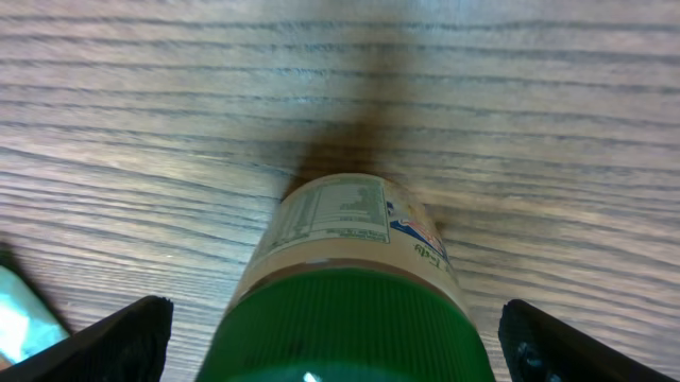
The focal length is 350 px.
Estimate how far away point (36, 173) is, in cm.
13.6
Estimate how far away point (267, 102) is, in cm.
12.0
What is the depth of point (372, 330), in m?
0.062
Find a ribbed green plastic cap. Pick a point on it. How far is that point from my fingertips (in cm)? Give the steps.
Where the fingertips would meet: at (336, 316), depth ≈ 9.5 cm
Ribbed green plastic cap: at (355, 325), depth ≈ 6.2 cm
Ahead = object depth − fingertip depth = 6.2 − 9.5 = -3.3 cm
Right of the fingertips ≈ 0.3 cm
Down from the fingertips ≈ -1.0 cm
Distance = √(ahead² + right² + down²) = √((-3.3)² + 0.3² + (-1.0)²) = 3.5 cm
